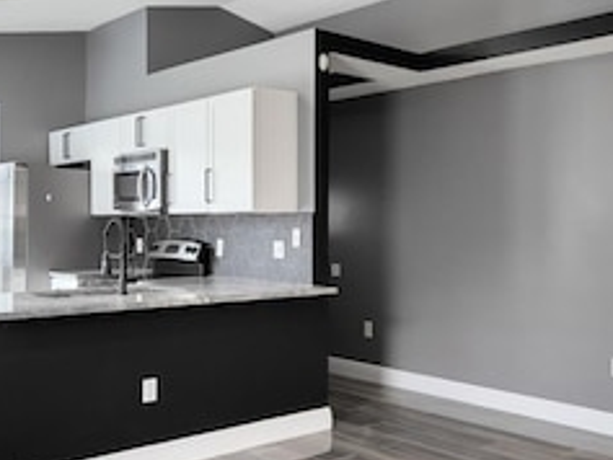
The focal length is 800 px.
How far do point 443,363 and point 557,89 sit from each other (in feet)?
7.02

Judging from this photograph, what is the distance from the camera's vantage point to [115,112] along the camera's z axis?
7.03m

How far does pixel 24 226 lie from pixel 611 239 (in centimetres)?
455

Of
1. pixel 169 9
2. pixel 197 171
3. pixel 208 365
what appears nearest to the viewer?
pixel 208 365

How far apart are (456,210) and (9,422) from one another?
3.14 meters

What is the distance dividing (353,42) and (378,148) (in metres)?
1.34

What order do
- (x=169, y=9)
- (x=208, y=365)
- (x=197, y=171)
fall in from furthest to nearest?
(x=169, y=9) > (x=197, y=171) > (x=208, y=365)

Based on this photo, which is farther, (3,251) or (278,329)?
(3,251)

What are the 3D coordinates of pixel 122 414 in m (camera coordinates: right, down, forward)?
(-0.89, 0.93, 4.22)

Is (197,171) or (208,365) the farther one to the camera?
(197,171)

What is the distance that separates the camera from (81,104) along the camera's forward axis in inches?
294

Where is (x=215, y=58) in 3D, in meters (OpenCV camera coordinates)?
(-0.61, -1.24, 5.89)

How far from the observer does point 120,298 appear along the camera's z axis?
14.3 feet

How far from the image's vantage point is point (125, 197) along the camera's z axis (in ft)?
20.2

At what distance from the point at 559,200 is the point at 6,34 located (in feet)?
16.3

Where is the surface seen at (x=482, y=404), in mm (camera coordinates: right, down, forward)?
(1237, 1210, 5453)

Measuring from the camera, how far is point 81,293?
187 inches

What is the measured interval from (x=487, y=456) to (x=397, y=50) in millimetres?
2701

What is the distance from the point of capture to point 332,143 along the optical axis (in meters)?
6.71

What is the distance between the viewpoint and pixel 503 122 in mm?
5285

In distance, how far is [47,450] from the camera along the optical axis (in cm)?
400

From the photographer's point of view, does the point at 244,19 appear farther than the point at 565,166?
Yes

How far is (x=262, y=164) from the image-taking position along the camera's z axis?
5026 mm
